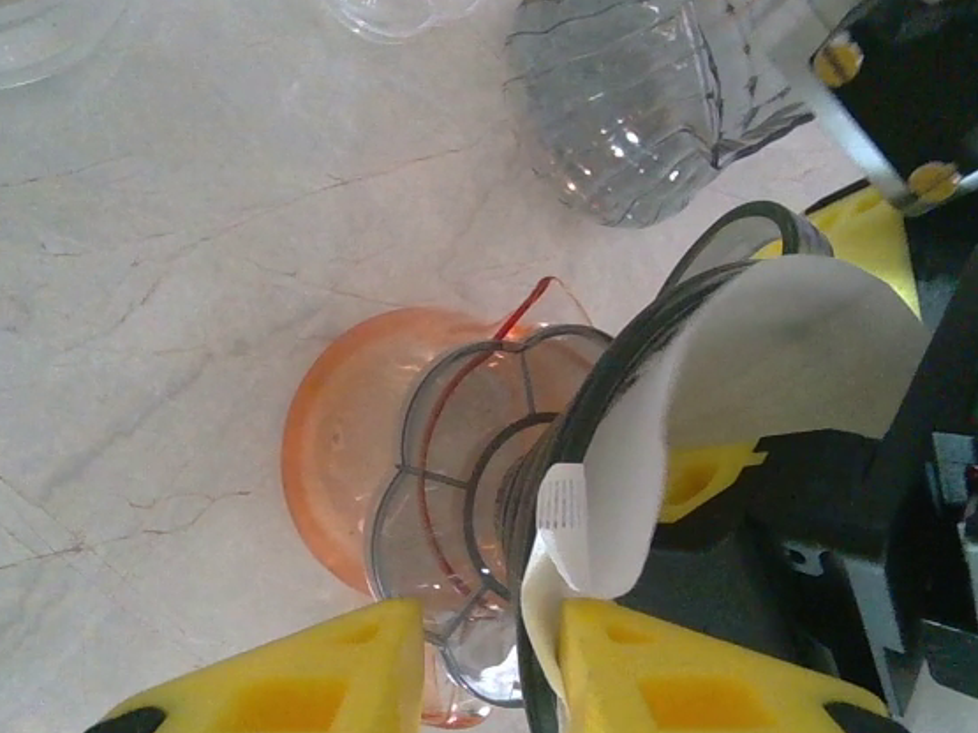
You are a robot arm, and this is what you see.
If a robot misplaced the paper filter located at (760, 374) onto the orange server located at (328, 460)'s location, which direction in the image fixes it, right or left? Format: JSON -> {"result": "right"}
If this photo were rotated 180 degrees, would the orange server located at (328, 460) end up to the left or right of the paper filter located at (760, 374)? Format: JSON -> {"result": "right"}
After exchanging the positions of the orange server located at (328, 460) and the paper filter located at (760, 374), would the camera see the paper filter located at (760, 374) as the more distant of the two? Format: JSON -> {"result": "yes"}
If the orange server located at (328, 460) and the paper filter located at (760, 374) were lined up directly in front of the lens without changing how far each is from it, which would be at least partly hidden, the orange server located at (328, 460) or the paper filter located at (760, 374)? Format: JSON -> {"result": "the orange server"}
